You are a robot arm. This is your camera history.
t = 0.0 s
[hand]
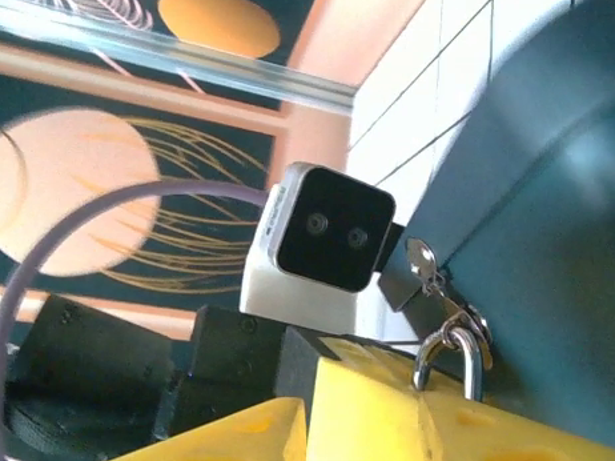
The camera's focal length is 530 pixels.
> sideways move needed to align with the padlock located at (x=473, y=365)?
Right by 28 mm.
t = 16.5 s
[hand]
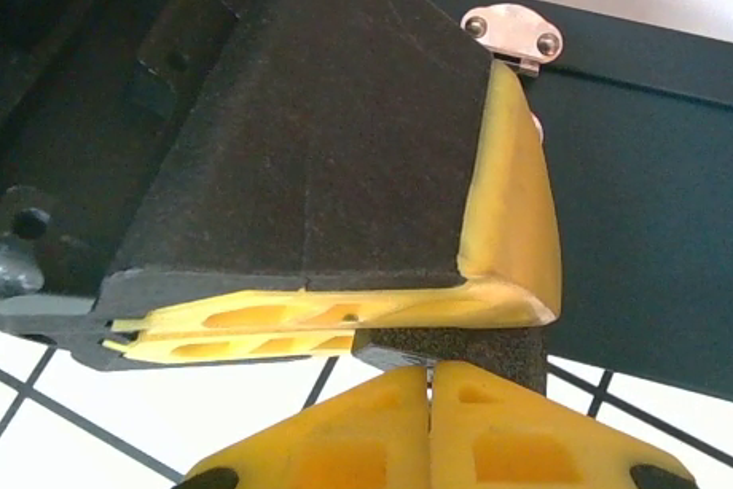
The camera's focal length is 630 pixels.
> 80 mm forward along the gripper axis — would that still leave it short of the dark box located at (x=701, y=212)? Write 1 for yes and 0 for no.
0
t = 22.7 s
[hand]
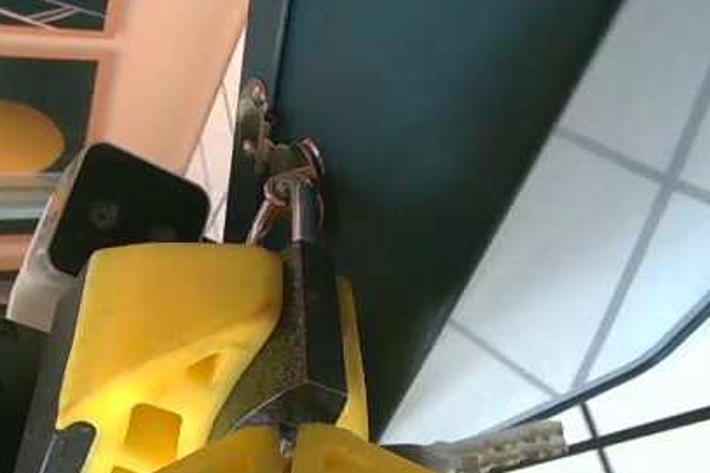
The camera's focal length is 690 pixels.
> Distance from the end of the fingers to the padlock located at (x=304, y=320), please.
20 mm.
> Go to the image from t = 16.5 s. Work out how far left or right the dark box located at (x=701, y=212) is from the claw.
Right by 59 mm.
